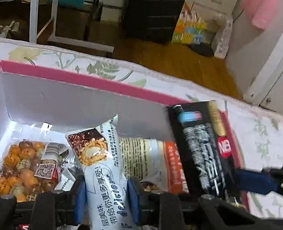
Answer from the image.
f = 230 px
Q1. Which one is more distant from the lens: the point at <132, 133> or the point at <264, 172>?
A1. the point at <132, 133>

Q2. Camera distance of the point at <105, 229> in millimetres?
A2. 126 mm

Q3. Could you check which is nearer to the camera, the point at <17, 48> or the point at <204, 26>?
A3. the point at <17, 48>

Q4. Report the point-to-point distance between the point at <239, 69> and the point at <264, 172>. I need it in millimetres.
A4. 1548 mm

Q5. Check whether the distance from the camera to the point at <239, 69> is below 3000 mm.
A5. yes

